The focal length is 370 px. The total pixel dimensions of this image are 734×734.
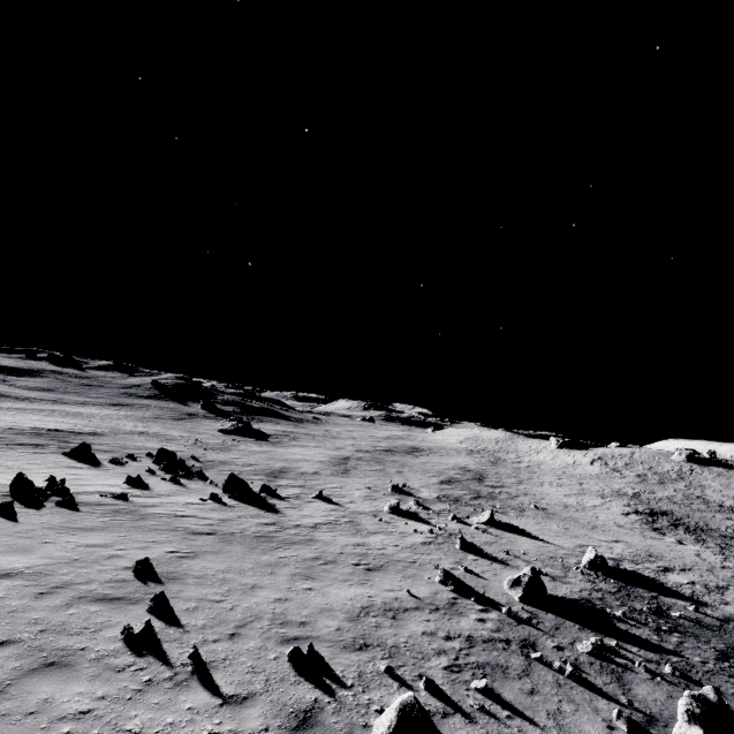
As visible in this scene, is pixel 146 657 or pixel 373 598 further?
pixel 373 598

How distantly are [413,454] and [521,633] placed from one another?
5532 cm

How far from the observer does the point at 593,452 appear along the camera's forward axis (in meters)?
74.3

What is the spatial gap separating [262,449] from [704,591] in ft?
138

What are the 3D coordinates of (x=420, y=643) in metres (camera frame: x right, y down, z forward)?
(1.35, 7.14, 9.39)

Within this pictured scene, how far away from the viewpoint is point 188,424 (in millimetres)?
64899

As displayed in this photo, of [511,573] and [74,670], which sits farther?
[511,573]

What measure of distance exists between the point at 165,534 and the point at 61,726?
31.2 ft

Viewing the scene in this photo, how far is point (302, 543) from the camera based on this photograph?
51.3 feet

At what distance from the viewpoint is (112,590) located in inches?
339

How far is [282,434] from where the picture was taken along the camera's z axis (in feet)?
228

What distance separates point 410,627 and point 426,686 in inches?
110

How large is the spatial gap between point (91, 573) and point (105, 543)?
8.71 ft

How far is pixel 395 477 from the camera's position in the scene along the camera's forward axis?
40.5 m

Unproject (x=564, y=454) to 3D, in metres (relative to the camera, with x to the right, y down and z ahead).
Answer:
(39.98, 18.22, 74.69)

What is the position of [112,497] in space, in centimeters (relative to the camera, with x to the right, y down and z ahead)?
(-1221, 634, 1764)

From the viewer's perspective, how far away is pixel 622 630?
13.1 m

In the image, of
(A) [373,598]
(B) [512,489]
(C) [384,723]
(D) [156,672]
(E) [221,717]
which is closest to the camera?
(C) [384,723]

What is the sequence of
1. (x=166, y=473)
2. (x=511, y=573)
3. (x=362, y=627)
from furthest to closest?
(x=166, y=473) > (x=511, y=573) > (x=362, y=627)

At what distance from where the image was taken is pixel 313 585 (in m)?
11.5

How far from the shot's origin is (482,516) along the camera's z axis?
25974 mm

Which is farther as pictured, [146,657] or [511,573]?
[511,573]

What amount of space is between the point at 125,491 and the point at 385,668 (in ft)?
58.6
